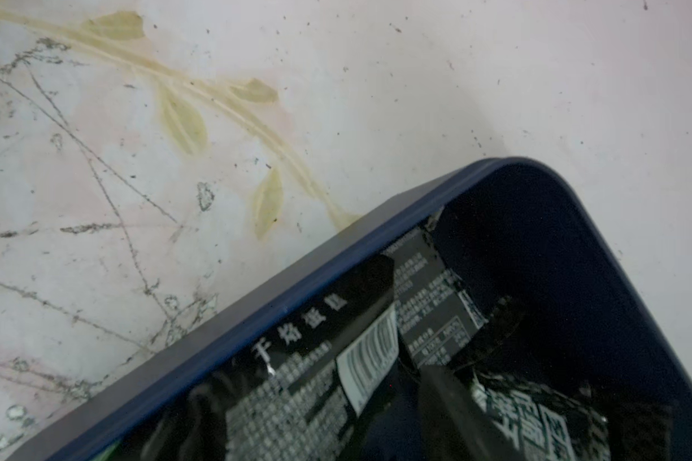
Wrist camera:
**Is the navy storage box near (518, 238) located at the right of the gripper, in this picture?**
Yes.

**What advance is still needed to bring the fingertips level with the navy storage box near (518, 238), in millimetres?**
46 mm.

